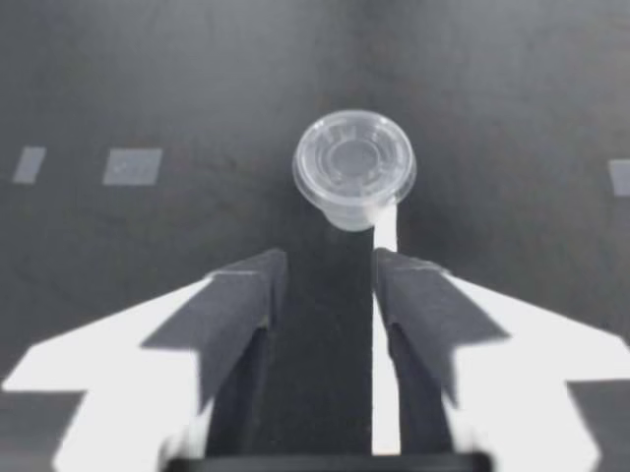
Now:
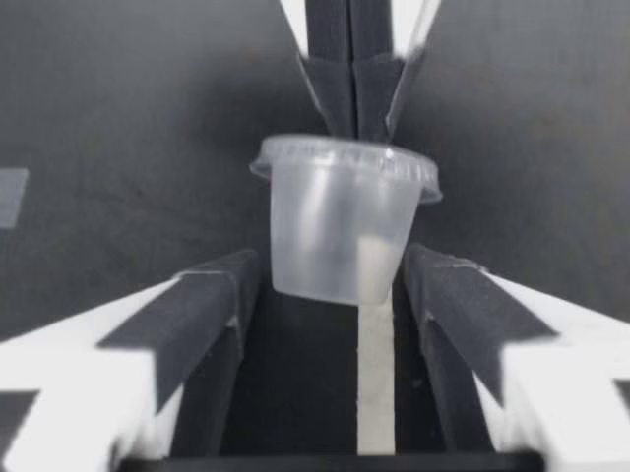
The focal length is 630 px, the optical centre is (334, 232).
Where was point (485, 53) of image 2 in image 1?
[458, 84]
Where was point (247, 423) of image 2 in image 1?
[303, 297]
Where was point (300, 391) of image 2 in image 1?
[336, 280]
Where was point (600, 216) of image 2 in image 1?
[528, 182]
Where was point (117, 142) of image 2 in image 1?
[218, 134]
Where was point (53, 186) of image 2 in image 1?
[178, 160]
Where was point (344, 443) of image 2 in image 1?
[362, 309]
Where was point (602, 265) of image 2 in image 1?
[528, 210]
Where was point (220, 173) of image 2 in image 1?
[284, 154]
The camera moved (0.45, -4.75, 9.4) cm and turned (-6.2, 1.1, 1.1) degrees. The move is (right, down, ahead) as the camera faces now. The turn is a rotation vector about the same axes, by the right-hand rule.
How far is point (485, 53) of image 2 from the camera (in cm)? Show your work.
Match in image 1: (458, 84)
Lens distortion: small
With the camera's turn undone = (458, 84) rotated by (6.2, -1.1, -1.1) degrees = (446, 8)
Disparity in y = 8 - 53 = -45 px
Pixels from centre = 8 - 232 = -224 px
Depth = (focal length · move down - pixels from centre · move ahead) / disparity = (630 · (-4.75) - (-224) · 9.4) / (-45) = (-2992.5 - (-2105.6)) / (-45) = -886.9 / (-45) = 19.7 cm
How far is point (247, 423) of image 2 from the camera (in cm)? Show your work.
Match in image 1: (303, 297)
Lens distortion: small
With the camera's turn undone = (303, 297) rotated by (6.2, -1.1, -1.1) degrees = (292, 229)
Disparity in y = 229 - 423 = -194 px
Pixels from centre = 229 - 232 = -3 px
Depth = (focal length · move down - pixels from centre · move ahead) / disparity = (630 · (-4.75) - (-3) · 9.4) / (-194) = (-2992.5 - (-28.2)) / (-194) = -2964.3 / (-194) = 15.3 cm
